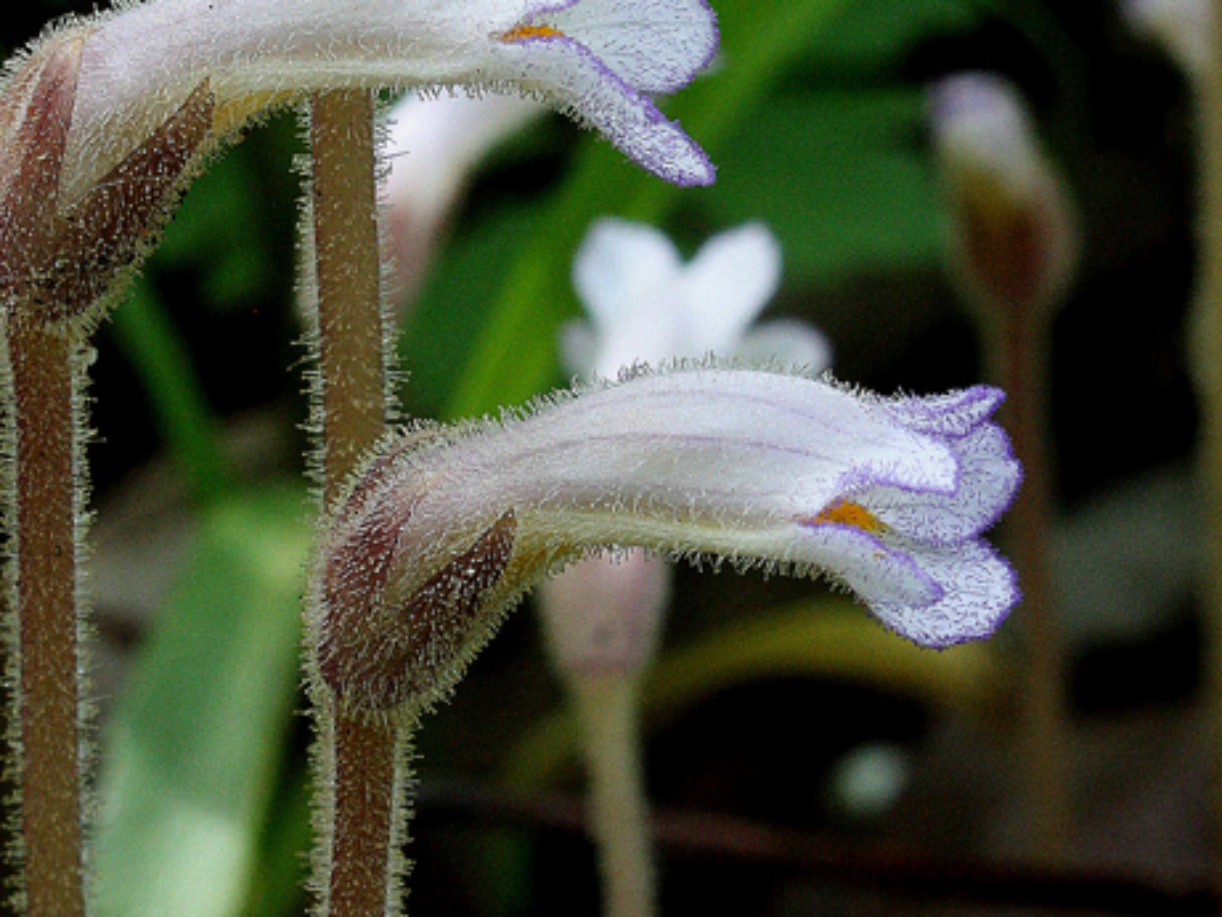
depth of the hairy flower tube located at (658, 499)
Answer:
8.5 cm
What is the distance between the camera and point (202, 41)?
Answer:
8.5 cm
What is the depth value of point (608, 1)?
Answer:
8.5 cm
Need depth of point (337, 3) from the camera.
Answer:
8.4 cm
distance from camera to point (385, 711)?
Answer:
8.6 cm
